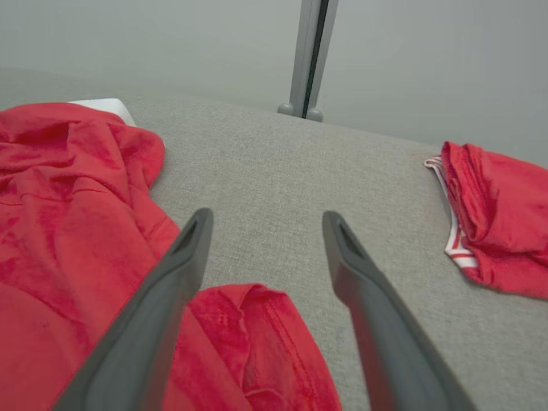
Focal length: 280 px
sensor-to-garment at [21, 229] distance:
19.0 centimetres
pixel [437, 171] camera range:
31.0 centimetres
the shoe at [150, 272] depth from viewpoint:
Not in this picture
